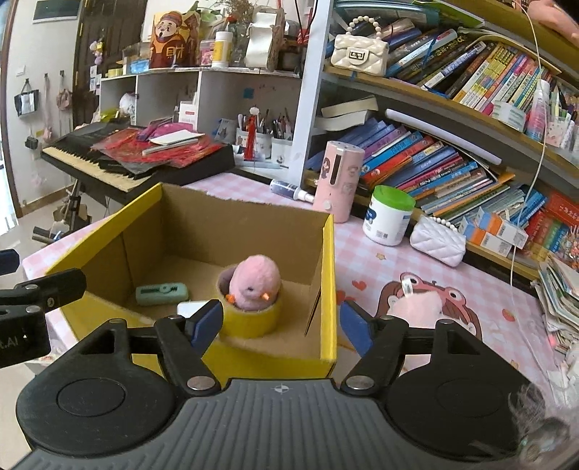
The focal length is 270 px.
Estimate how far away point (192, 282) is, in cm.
36.1
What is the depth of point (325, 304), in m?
0.212
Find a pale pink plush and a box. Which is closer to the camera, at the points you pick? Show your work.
Pale pink plush: at (256, 281), depth: about 28.1 cm
Box: at (176, 234), depth: about 37.9 cm
Comparison: 28.1 < 37.9
Closer to the camera: pale pink plush
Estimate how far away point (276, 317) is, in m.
0.303
